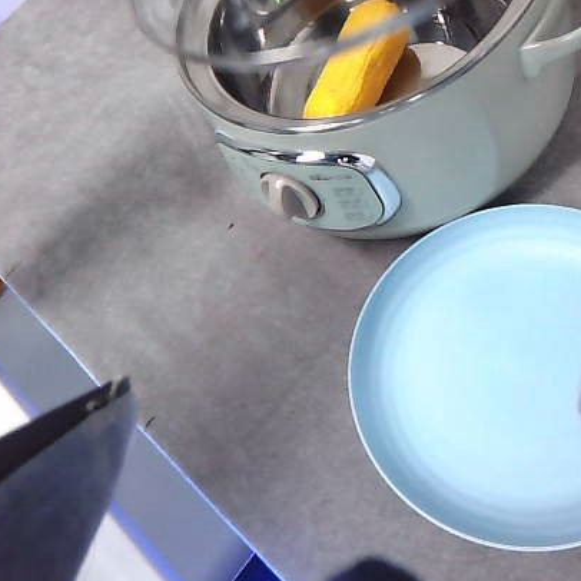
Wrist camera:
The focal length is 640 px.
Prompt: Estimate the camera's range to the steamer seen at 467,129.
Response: 35.5 cm.

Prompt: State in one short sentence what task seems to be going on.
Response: The robot seems to be moving a yellow food item between the pot and the plate.

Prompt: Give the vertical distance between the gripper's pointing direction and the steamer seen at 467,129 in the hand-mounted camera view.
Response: Up 1.6 cm.

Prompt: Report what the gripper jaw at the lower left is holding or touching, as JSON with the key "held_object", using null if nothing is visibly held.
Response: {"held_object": null}

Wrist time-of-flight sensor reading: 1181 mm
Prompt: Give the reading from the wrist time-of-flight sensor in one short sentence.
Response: The wrist time-of-flight sensor reads 1181 mm.

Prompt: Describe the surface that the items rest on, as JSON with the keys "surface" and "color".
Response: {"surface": "tabletop", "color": "gray"}

